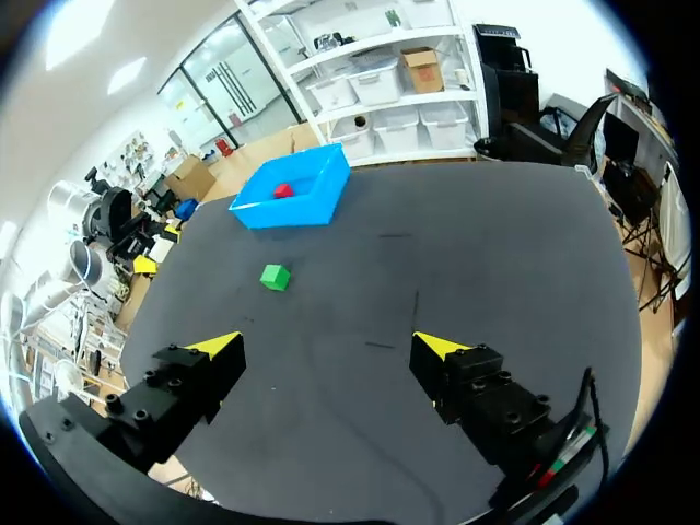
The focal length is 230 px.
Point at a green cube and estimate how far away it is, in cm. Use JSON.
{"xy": [275, 277], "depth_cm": 33.9}
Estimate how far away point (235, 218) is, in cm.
56.6
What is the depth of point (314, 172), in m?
0.507
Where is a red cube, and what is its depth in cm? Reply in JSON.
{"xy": [282, 191], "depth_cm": 47.5}
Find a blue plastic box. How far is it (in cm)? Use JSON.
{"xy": [298, 213], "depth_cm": 39.9}
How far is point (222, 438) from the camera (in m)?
0.233
